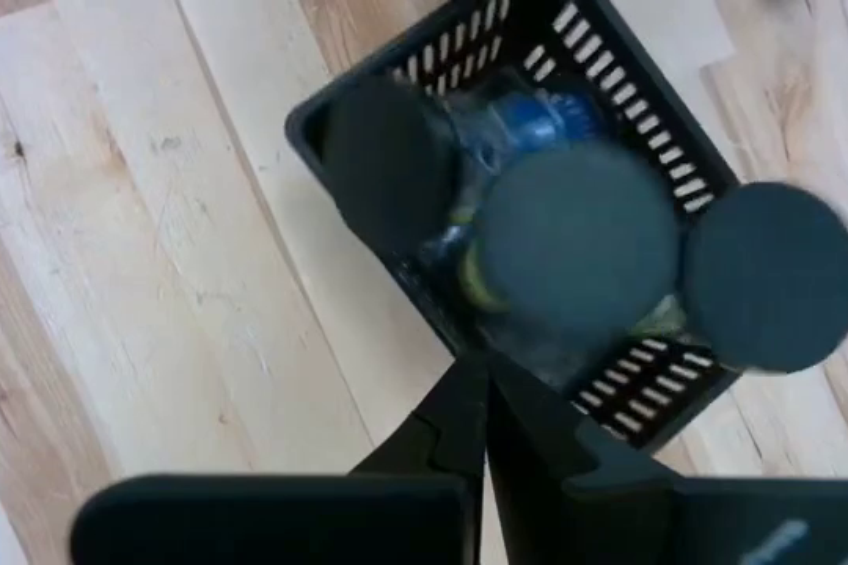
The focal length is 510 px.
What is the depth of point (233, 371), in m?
0.201
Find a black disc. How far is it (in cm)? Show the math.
Location: (771, 267)
Endpoints: (772, 184), (772, 369)
Apparent size = 369 − 184 = 185 px
True size ≈ 4.3 cm
Distance from the camera = focal length × true size ÷ apparent size = 510 × 4.3 ÷ 185 = 11.9 cm
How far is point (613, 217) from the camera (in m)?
0.115
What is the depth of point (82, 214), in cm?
19.6
